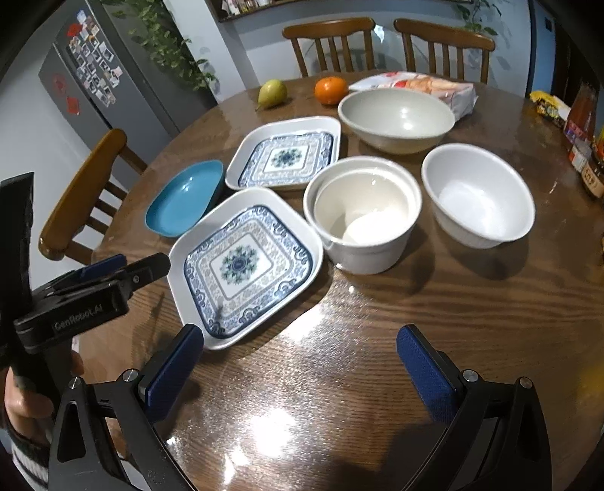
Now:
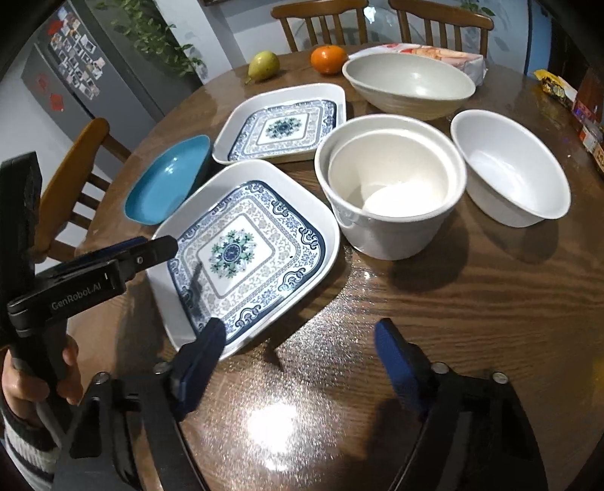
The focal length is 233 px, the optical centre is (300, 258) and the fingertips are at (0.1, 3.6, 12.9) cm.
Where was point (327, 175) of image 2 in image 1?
[313, 208]
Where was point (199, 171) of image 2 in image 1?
[213, 193]
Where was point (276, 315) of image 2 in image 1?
[270, 314]
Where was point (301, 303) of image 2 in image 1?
[290, 306]
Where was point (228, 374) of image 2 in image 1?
[231, 360]
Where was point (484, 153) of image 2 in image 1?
[459, 183]
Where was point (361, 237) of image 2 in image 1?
[339, 257]
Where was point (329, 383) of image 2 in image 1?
[310, 370]
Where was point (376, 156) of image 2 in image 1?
[357, 191]
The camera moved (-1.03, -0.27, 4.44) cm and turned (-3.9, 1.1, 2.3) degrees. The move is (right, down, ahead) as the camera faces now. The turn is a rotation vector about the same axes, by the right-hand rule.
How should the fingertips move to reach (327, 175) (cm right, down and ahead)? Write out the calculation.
Same point in image 1: (313, 208)
Lens distortion: small
Corrected for the turn = (313, 208) rotated by (3.9, -1.1, -2.3) degrees = (306, 191)
Disparity in x = 306 − 327 = -21 px
Pixels from centre = 306 − 300 = 6 px
Depth = (focal length × move right − pixels from centre × move ahead) / disparity = (233 × (-1.03) − 6 × 4.44) / (-21) = (-239.99 − 26.64) / (-21) = -266.63 / (-21) = 12.7 cm
Right of the camera ≈ 1.6 cm
Down from the camera ≈ -4.8 cm
From the fingertips = (right, down, depth) − fingertips = (1.6, -4.8, 12.7) − (0.1, 3.6, 12.9) = (1.5, -8.4, -0.2) cm
Is that point where the fingertips would close? no
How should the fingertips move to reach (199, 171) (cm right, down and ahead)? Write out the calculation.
Same point in image 1: (213, 193)
Lens distortion: too large to triangulate
Depth ≈ 21.1 cm
Right of the camera ≈ -10.3 cm
Down from the camera ≈ -8.9 cm
From the fingertips = (right, down, depth) − fingertips = (-10.3, -8.9, 21.1) − (0.1, 3.6, 12.9) = (-10.4, -12.5, 8.2) cm
Is that point where the fingertips would close? no
